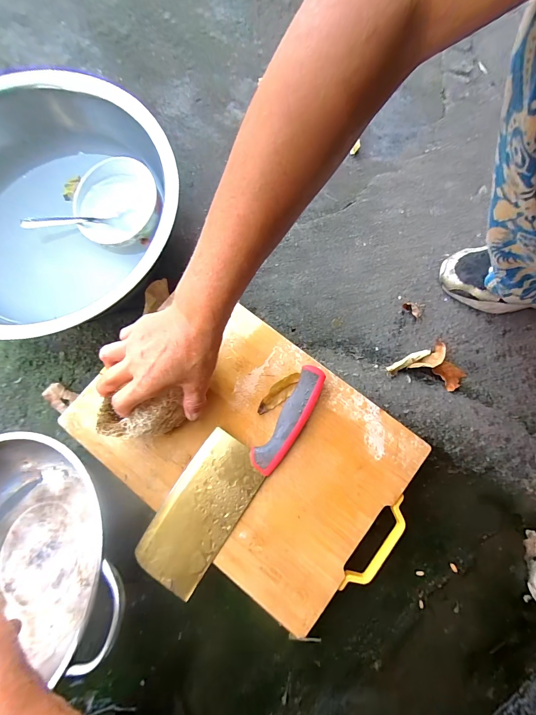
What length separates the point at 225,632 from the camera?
36.8 centimetres

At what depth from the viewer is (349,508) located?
354mm

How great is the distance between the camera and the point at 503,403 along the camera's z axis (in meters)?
0.419

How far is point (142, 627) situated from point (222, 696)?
0.124m

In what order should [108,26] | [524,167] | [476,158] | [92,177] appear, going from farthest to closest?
[108,26] > [476,158] > [92,177] > [524,167]

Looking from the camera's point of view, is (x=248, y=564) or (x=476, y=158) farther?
(x=476, y=158)

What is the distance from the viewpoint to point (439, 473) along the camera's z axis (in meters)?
0.400

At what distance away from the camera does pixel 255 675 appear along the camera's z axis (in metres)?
0.364

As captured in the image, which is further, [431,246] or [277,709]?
[431,246]

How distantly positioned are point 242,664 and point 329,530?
20.0 centimetres

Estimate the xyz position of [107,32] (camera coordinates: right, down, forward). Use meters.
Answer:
(-0.289, -0.584, 0.548)

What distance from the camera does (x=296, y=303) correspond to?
0.457 meters

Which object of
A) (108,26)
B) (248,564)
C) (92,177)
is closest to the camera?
(248,564)

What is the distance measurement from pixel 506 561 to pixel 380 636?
0.186m

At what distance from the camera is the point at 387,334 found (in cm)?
44.4

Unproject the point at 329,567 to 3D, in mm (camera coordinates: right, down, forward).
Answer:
(71, 240, 345)

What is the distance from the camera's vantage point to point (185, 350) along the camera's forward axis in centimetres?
25.8

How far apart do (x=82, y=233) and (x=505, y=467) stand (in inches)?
25.57

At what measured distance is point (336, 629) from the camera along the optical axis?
37.1 cm

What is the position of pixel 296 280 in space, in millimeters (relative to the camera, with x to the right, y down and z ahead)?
(43, -118, 464)

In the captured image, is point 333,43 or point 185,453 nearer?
point 333,43

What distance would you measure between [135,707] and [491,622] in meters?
0.440

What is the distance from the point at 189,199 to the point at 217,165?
74 mm
